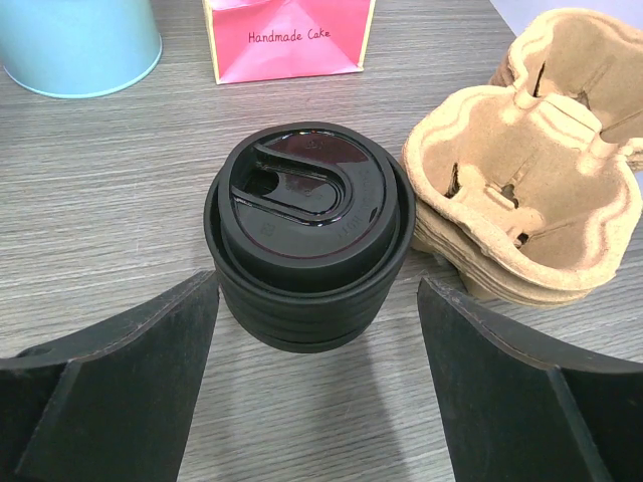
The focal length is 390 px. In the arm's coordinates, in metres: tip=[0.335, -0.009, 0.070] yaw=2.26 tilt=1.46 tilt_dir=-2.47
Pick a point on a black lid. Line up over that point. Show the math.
Black lid: pixel (306, 200)
Going straight down, the gripper lands at: (315, 287)
Offset right in the image ≈ -0.005 m
Offset up in the image ≈ 0.030 m
Image right, in the arm's axes = (cos(yaw), sin(yaw)) = (cos(2.26), sin(2.26)) = (-0.636, 0.772)
Image up, in the arm's axes = (-sin(yaw), cos(yaw)) = (-0.772, -0.636)
Move = offset right · image right + offset up · image up = -0.005 · (-0.636, 0.772) + 0.030 · (-0.772, -0.636) = (-0.020, -0.023) m
Target = tip + move = (0.335, -0.009) + (-0.020, -0.023) = (0.315, -0.032) m
Length of the move = √((-0.020)² + (-0.023)²) = 0.030 m
Already lined up (within 0.02 m)? 0.030 ≥ 0.02, so no
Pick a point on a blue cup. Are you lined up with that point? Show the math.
Blue cup: pixel (67, 49)
Going straight down, the gripper lands at: (315, 287)
Offset right in the image ≈ -0.151 m
Offset up in the image ≈ 0.157 m
Image right, in the arm's axes = (cos(yaw), sin(yaw)) = (cos(2.26), sin(2.26)) = (-0.636, 0.772)
Image up, in the arm's axes = (-sin(yaw), cos(yaw)) = (-0.772, -0.636)
Move = offset right · image right + offset up · image up = -0.151 · (-0.636, 0.772) + 0.157 · (-0.772, -0.636) = (-0.025, -0.216) m
Target = tip + move = (0.335, -0.009) + (-0.025, -0.216) = (0.310, -0.225) m
Length of the move = √((-0.025)² + (-0.216)²) = 0.217 m
Lined up (within 0.02 m)? 0.217 ≥ 0.02, so no
